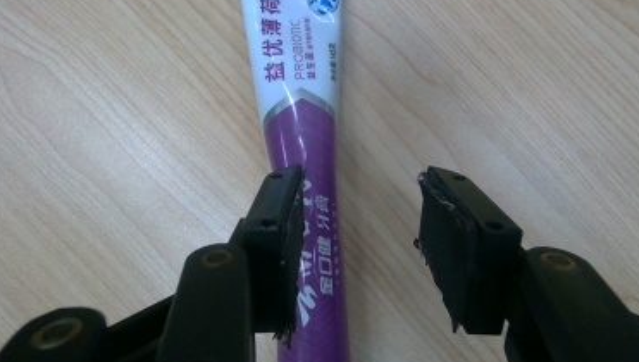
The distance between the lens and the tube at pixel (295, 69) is 14.5cm.
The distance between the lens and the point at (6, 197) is 16.5cm.
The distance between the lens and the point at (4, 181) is 16.5cm.
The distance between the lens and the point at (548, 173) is 16.7cm.
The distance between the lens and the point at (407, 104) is 16.6cm.
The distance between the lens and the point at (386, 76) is 16.6cm.
